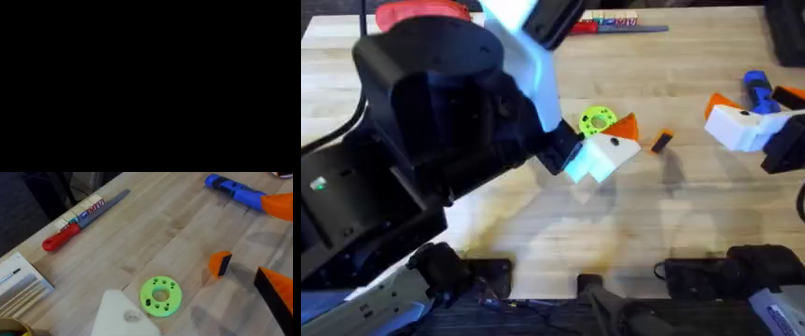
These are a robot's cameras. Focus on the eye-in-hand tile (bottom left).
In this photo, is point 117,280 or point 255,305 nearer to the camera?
point 255,305

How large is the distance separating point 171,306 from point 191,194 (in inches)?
14.92

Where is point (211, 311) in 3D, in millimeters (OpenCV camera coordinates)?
(135, 120, 427)

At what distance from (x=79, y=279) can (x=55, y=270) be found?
71 mm

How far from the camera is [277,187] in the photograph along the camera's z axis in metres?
0.633

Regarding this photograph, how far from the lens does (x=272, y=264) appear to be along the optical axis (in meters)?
0.478

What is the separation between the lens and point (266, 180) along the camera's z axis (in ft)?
2.153

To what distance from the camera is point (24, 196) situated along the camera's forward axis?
2.217 metres

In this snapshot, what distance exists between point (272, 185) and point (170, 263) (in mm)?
427

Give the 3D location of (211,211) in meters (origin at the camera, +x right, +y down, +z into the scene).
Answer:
(0.187, -0.122, 0.600)

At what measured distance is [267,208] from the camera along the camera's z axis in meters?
0.265

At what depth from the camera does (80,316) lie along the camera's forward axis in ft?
1.483

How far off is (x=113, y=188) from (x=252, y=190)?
1.368 ft

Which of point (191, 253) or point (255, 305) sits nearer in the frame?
point (255, 305)

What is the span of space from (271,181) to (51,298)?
2.325ft

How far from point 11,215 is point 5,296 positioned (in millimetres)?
1939

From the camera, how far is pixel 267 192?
625 millimetres

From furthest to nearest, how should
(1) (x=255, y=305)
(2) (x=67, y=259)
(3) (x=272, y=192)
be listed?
(3) (x=272, y=192) → (2) (x=67, y=259) → (1) (x=255, y=305)

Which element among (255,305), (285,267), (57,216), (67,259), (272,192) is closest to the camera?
(255,305)

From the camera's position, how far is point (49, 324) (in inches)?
17.72

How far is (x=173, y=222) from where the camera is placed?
0.588 metres

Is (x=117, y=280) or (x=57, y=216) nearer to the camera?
(x=117, y=280)

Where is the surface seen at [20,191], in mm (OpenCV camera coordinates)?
(-1282, -644, 2275)
